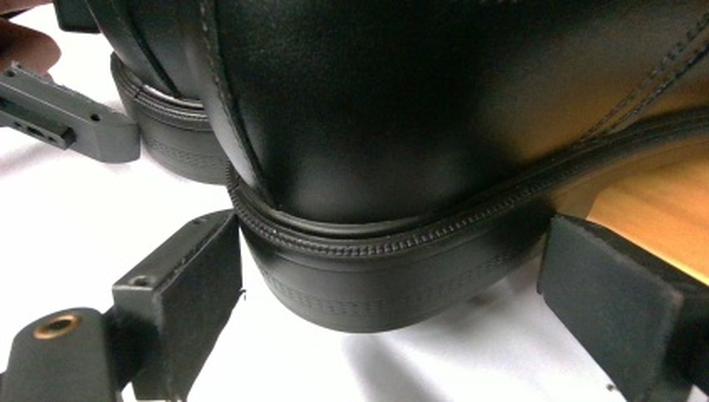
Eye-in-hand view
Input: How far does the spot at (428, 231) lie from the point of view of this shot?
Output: Approx. 7 cm.
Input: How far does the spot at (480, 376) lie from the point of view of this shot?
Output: Approx. 12 cm.
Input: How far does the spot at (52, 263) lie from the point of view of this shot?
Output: Approx. 18 cm.
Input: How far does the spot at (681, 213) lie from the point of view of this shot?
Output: Approx. 13 cm.
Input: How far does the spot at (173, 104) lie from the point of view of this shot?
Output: Approx. 13 cm.
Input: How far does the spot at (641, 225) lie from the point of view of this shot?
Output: Approx. 13 cm.
